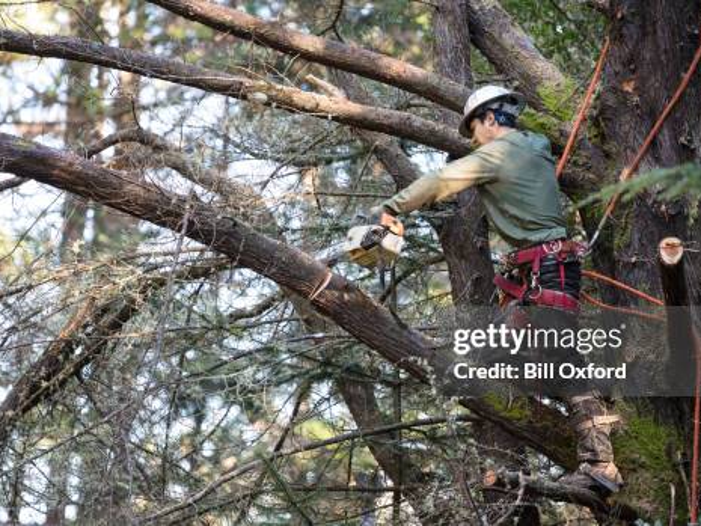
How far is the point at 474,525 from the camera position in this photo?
10.9 m

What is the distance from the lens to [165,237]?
12.7 meters

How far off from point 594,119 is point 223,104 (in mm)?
4161

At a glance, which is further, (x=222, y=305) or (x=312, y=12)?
(x=312, y=12)

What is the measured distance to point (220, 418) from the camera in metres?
15.4

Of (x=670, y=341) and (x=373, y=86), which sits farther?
(x=373, y=86)

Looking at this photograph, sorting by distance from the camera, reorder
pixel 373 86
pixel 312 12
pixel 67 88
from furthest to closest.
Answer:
pixel 67 88, pixel 312 12, pixel 373 86

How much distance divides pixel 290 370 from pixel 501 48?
2.50m

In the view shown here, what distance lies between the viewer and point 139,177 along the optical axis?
430 inches

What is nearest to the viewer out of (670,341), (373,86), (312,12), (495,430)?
(670,341)

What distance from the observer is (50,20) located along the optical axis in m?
27.6

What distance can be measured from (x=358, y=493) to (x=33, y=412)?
243 centimetres

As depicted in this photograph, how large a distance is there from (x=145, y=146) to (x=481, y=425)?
94.5 inches

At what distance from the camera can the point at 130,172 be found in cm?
1109

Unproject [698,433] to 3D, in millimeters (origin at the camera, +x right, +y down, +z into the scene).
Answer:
(1594, 780, 11483)

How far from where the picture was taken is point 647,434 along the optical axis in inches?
452

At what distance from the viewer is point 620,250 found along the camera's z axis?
12.2m

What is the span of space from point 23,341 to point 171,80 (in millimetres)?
1845

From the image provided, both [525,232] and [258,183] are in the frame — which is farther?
[258,183]

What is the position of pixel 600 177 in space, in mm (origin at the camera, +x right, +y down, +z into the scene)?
(1251, -429, 12538)

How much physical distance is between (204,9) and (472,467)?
310 centimetres

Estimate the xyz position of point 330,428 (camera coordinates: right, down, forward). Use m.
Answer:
(-0.13, 1.06, 16.08)

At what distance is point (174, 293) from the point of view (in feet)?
43.7
